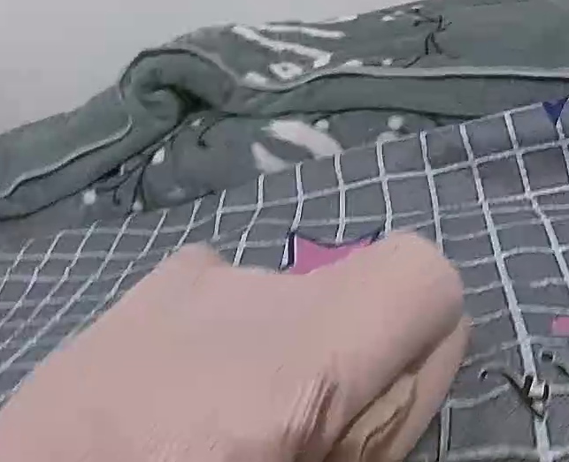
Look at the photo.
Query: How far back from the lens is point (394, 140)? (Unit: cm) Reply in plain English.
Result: Point (394, 140) sits 50.4 cm from the camera.
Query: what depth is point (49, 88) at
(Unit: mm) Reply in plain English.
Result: Point (49, 88) is at a depth of 1109 mm.
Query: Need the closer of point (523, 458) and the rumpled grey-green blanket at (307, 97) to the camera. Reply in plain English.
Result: Looking at point (523, 458) and the rumpled grey-green blanket at (307, 97), what sits nearer the lens is point (523, 458).
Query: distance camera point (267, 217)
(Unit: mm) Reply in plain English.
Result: The camera is separated from point (267, 217) by 517 mm.
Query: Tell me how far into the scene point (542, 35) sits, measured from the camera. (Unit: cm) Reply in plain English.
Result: Point (542, 35) sits 48.6 cm from the camera.
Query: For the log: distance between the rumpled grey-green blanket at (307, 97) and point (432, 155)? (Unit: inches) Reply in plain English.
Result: The estimated distance from point (432, 155) to the rumpled grey-green blanket at (307, 97) is 6.1 in.
